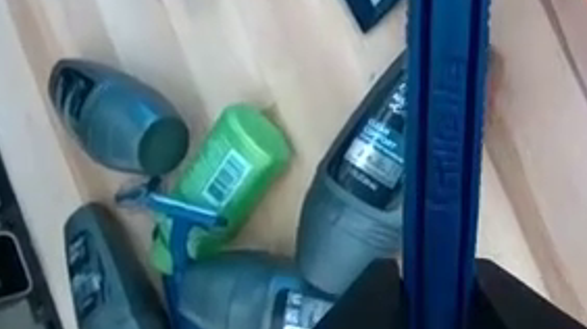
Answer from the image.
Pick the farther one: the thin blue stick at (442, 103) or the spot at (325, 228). Farther: the spot at (325, 228)
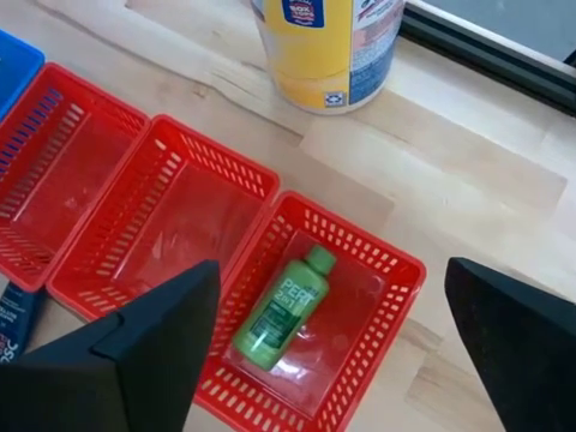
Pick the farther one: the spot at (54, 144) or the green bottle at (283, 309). Farther: the spot at (54, 144)
